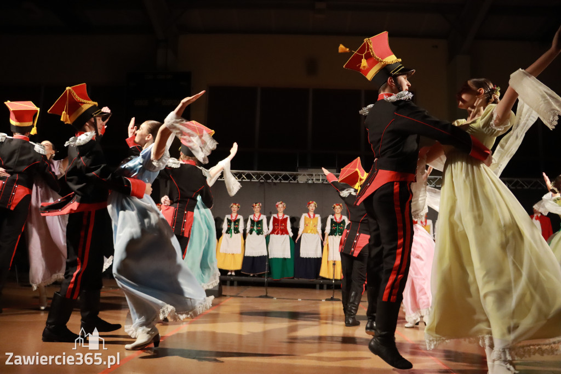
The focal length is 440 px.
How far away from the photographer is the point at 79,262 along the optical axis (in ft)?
9.50

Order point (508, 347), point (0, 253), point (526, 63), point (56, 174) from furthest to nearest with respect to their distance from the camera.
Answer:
point (526, 63), point (56, 174), point (0, 253), point (508, 347)

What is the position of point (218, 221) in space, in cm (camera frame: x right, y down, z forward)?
(-131, 72, 932)

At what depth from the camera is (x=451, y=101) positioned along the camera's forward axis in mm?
10258

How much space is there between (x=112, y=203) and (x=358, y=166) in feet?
8.37

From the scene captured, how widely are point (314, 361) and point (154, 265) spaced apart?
3.82 feet

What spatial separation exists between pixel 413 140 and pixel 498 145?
557 millimetres

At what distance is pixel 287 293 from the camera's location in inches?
304

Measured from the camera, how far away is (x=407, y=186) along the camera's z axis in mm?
2312

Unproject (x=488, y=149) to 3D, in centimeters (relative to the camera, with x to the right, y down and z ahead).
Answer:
(104, -19, 222)

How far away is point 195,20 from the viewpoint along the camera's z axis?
10.5m

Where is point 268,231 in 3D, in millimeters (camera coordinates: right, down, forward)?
(-237, 897, 8914)

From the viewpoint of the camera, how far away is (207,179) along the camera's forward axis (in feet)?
13.9

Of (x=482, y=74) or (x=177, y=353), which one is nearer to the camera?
(x=177, y=353)

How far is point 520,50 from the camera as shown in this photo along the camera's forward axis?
10.6 meters

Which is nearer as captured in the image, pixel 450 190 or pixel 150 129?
pixel 450 190

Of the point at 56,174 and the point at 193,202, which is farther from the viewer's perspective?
the point at 56,174

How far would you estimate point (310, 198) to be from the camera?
9.36 metres

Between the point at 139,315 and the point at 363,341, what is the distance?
5.82 ft

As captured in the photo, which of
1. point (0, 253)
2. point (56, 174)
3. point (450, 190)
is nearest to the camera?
point (450, 190)

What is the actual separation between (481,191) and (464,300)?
0.53m

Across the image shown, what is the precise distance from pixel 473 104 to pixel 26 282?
24.1 ft

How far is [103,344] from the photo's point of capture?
2.93 metres
